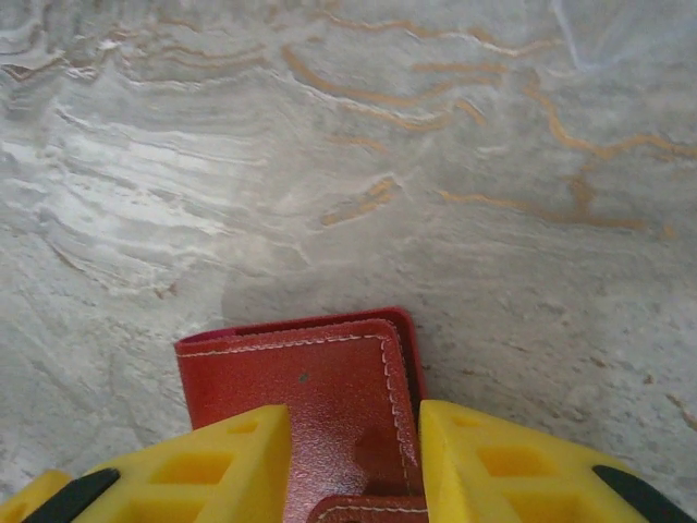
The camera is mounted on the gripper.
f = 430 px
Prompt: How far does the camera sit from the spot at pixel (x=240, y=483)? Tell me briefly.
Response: Along the camera's viewing axis, the spot at pixel (x=240, y=483) is 6.1 cm out.

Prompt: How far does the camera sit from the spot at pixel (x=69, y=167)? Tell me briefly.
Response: Along the camera's viewing axis, the spot at pixel (x=69, y=167) is 16.9 cm out.

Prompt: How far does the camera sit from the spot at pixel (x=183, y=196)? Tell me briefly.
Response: Along the camera's viewing axis, the spot at pixel (x=183, y=196) is 14.3 cm out.

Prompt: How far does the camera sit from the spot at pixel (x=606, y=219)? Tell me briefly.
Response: Along the camera's viewing axis, the spot at pixel (x=606, y=219) is 8.9 cm out.

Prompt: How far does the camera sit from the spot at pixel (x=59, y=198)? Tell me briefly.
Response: Along the camera's viewing axis, the spot at pixel (x=59, y=198) is 17.4 cm out.

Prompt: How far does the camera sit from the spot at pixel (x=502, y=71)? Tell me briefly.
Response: Along the camera's viewing axis, the spot at pixel (x=502, y=71) is 9.5 cm out.

